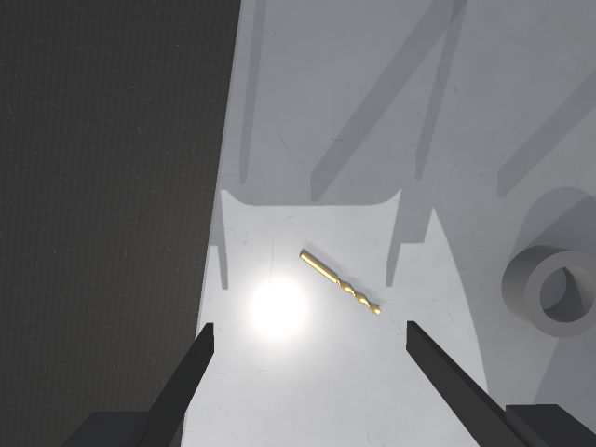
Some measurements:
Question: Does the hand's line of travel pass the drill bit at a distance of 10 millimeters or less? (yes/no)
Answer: No.

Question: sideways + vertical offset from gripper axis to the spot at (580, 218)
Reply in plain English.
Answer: That's 164 millimeters to the right and 51 millimeters up.

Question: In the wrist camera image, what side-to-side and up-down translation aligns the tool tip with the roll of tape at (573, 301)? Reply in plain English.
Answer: 157 millimeters to the right and 3 millimeters up in the gripper's own frame.

